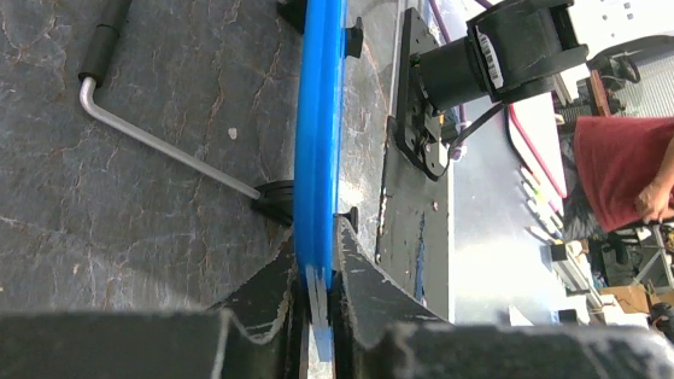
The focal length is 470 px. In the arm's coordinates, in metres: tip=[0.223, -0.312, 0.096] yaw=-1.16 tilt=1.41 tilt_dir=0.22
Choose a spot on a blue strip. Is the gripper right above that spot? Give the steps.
Blue strip: pixel (320, 169)
Spot straight below the gripper: (155, 275)
Error right in the image ≈ -0.051 m, after correcting for the viewing angle (in raw pixels, the point is right of the landing spot)
Error up in the image ≈ -0.013 m, after correcting for the viewing angle (in raw pixels, the point is above the landing spot)
Image right, in the arm's axes = (cos(yaw), sin(yaw)) = (cos(-1.16), sin(-1.16)) = (0.399, -0.917)
Image up, in the arm's axes = (-sin(yaw), cos(yaw)) = (0.917, 0.399)
Move = error right · image right + error up · image up = -0.051 · (0.399, -0.917) + (-0.013) · (0.917, 0.399) = (-0.032, 0.042) m
Goal = tip + move = (0.223, -0.312) + (-0.032, 0.042) = (0.191, -0.270) m
Distance to move = √((-0.032)² + 0.042²) = 0.053 m
Lined up (within 0.02 m)? 0.053 ≥ 0.02, so no
